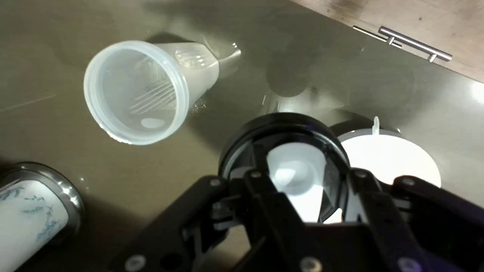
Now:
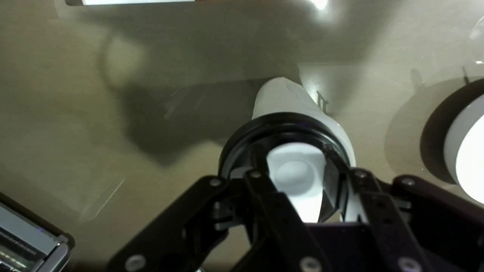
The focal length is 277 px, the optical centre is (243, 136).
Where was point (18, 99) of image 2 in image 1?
out of view
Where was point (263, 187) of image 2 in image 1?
on the gripper
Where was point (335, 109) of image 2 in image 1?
[241, 95]
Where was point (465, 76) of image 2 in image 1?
[353, 112]
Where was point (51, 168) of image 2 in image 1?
out of view
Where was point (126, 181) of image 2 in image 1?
[37, 84]
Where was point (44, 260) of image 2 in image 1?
out of view
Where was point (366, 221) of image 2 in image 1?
on the gripper
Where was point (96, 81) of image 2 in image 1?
out of view
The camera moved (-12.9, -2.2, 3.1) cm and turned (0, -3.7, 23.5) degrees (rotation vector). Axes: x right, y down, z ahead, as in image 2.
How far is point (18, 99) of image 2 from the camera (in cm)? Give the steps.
Match in image 1: out of view, so can't triangulate
Depth by eye ≈ 40.7 cm
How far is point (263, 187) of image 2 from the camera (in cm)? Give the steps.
Match in image 1: it moves with the camera, so can't triangulate
Depth by eye ≈ 11.7 cm
